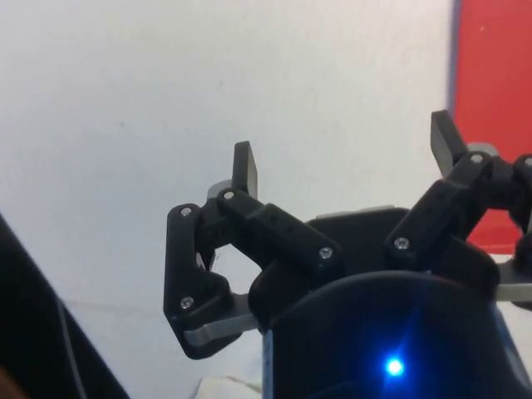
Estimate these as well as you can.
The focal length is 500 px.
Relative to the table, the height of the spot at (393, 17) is 0.0 cm.
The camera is 46.6 cm above the table.
